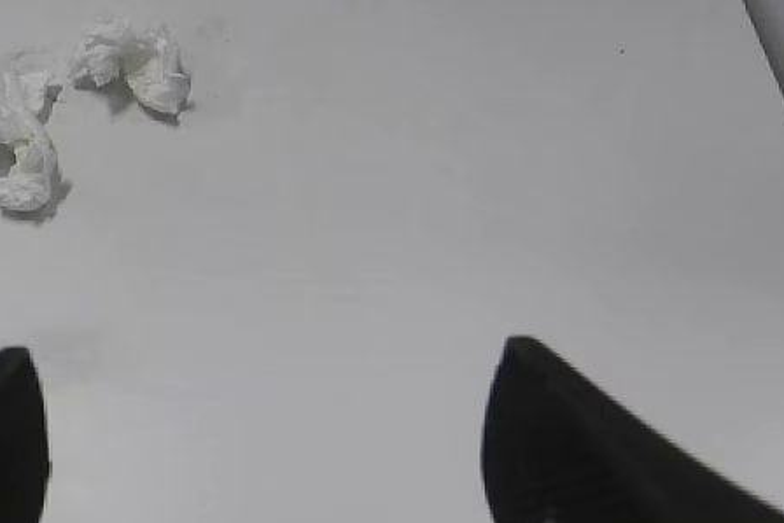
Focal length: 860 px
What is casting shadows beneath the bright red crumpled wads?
The crumpled wads are white, not red.
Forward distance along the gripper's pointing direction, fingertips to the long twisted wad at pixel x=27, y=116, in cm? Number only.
35
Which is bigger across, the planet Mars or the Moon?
Mars is bigger, at roughly twice the Moon's diameter.
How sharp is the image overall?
The image is rather soft, with little fine detail.
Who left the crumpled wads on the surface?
The photo can't tell us that.
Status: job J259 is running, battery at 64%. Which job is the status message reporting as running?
Job J259
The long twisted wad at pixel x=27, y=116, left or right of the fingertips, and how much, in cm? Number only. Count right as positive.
-12
